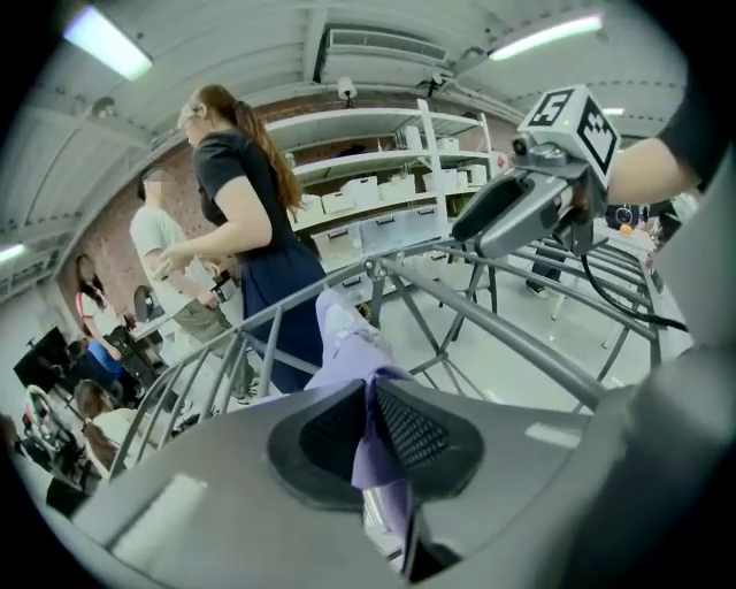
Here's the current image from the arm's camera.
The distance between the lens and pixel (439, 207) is 1.6 m.
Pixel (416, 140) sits 1.3 m from the camera.
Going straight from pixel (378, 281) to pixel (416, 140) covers 1.8 m.
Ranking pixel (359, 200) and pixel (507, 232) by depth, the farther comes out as pixel (359, 200).
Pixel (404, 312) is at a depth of 1.7 m.
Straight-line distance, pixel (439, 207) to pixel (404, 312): 1.2 m.
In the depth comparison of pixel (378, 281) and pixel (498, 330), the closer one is pixel (498, 330).
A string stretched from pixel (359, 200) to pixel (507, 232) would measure 1.5 m.
